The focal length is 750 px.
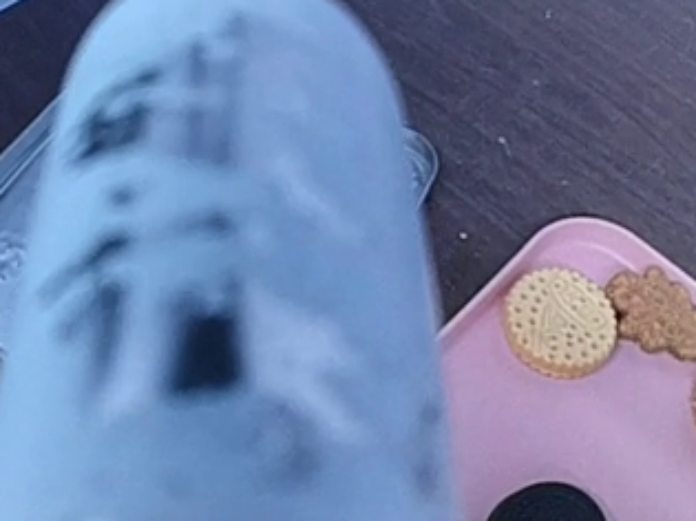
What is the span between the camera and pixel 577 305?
29.7 centimetres

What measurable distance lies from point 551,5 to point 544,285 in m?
0.21

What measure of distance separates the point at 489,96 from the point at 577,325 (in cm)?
14.2

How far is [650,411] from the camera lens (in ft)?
0.93

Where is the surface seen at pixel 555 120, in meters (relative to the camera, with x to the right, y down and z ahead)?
(0.107, -0.070, 0.371)

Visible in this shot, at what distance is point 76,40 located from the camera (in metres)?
0.39

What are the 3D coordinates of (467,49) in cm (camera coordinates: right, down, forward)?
(6.7, -11.4, 39.9)

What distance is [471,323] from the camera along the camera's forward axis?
11.80 inches

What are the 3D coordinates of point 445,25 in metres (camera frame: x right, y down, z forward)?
(0.057, -0.132, 0.410)

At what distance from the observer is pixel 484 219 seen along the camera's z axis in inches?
13.20

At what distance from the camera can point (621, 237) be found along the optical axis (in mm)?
318

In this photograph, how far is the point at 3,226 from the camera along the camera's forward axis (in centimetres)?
31.8

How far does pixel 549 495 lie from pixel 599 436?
38 mm

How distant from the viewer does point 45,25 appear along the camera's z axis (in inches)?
15.79

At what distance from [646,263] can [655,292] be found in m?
0.02

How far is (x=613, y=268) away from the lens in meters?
0.32
